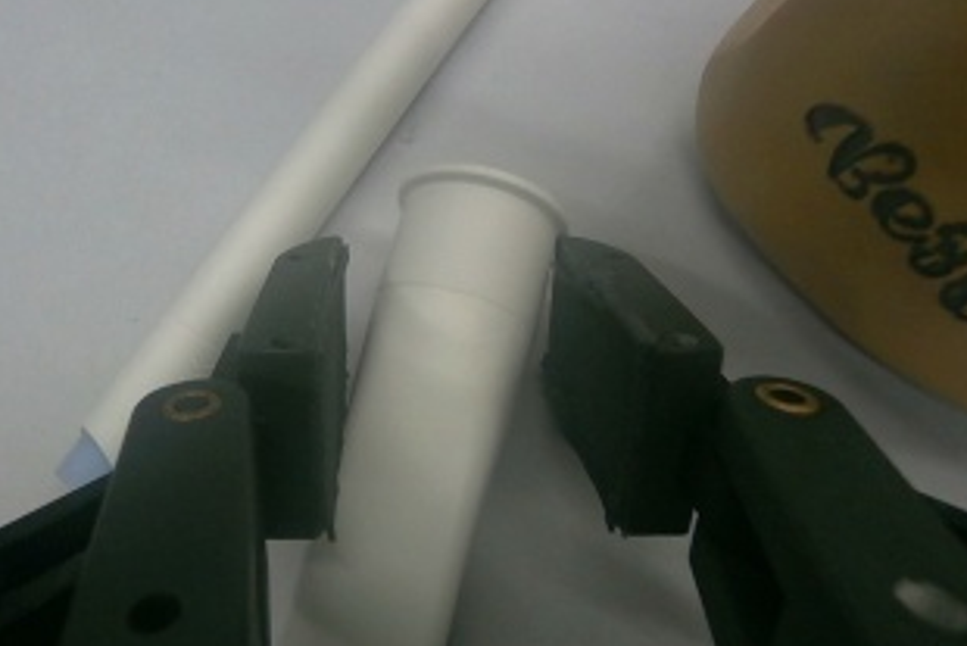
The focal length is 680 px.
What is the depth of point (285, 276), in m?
0.086
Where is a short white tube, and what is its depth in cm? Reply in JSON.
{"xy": [475, 223], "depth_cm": 8.1}
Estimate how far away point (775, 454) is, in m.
0.060
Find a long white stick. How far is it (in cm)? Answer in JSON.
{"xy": [366, 129], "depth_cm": 11.9}
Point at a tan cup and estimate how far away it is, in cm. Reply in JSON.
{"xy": [899, 129], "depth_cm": 7.5}
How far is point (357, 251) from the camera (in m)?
0.120
